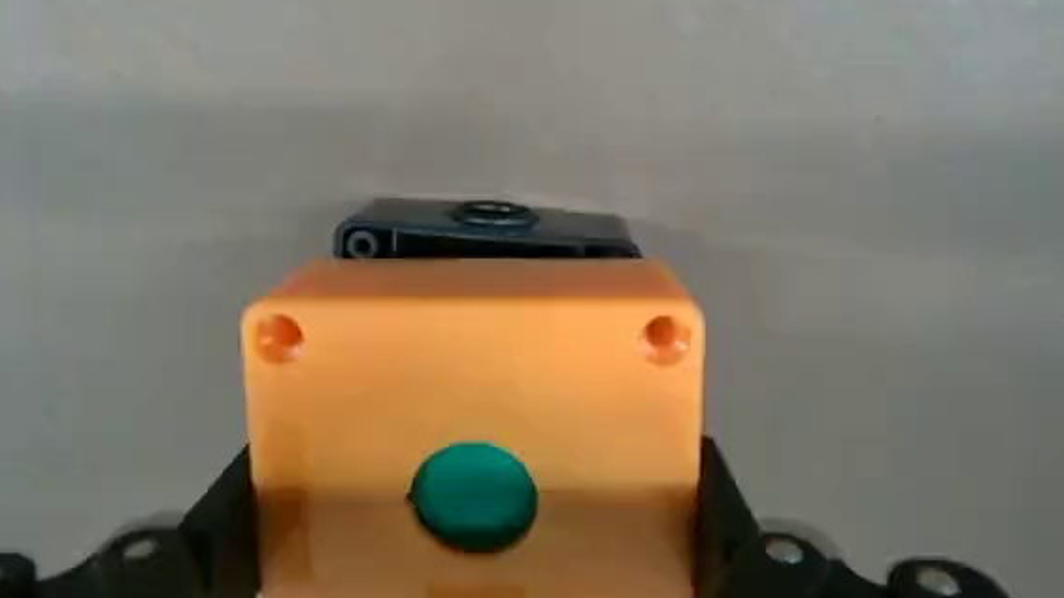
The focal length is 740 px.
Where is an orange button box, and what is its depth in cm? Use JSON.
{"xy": [472, 453], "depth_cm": 12.5}
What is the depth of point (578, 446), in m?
0.124
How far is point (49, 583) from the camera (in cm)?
10.0
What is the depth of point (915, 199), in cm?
19.3
